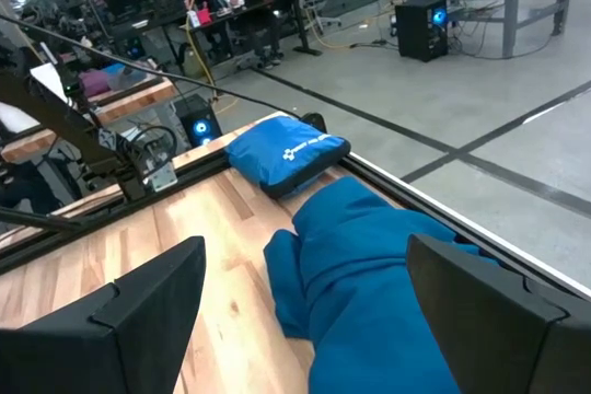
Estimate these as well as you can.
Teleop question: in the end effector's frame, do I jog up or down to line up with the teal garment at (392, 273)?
Down.
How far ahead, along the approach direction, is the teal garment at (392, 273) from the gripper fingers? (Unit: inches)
Approximately 7.6 in.
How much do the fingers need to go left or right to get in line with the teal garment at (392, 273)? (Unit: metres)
0.094 m right.
